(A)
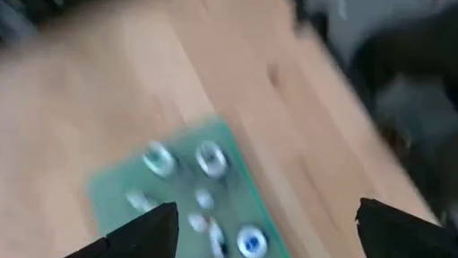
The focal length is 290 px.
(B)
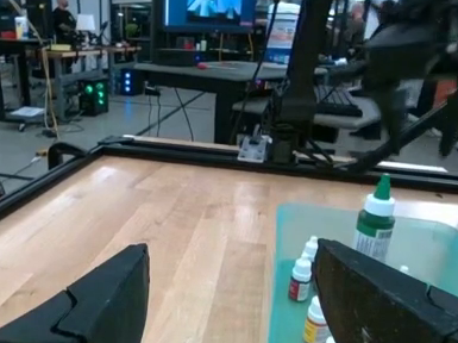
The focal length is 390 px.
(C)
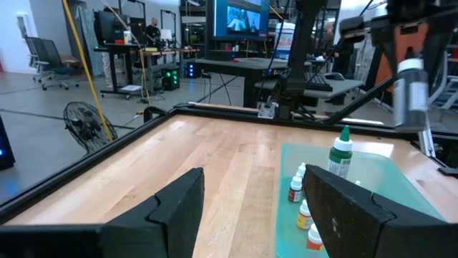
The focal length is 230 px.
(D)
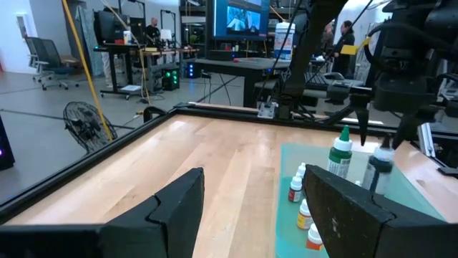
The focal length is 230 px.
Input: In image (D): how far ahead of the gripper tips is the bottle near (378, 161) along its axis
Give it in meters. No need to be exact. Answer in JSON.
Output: {"answer_m": 0.22}
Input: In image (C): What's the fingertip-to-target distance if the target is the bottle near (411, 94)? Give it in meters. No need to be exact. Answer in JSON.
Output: {"answer_m": 0.31}
